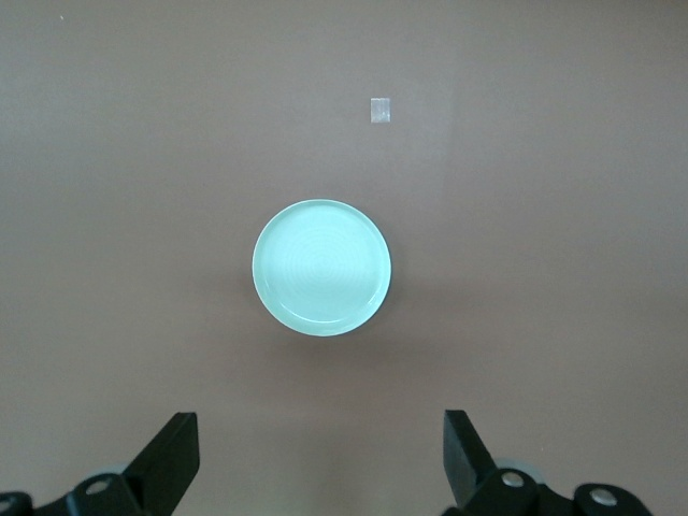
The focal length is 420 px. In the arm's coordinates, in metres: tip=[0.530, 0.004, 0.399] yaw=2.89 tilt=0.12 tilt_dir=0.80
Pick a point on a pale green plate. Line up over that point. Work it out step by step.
Pale green plate: pixel (321, 267)
Spot straight below the gripper: (358, 250)
Offset right in the image ~ -0.049 m
Offset up in the image ~ -0.022 m
Image right, in the arm's axes = (cos(yaw), sin(yaw)) = (cos(2.89), sin(2.89)) = (-0.969, 0.249)
Image up, in the arm's axes = (-sin(yaw), cos(yaw)) = (-0.249, -0.969)
Move = offset right * image right + offset up * image up = -0.049 * (-0.969, 0.249) + (-0.022) * (-0.249, -0.969) = (0.053, 0.009) m
Goal = tip + move = (0.530, 0.004) + (0.053, 0.009) = (0.583, 0.013) m
Distance to move = sqrt(0.053**2 + 0.009**2) = 0.054 m
Lined up before the move (within 0.02 m)? 0.054 >= 0.02, so no
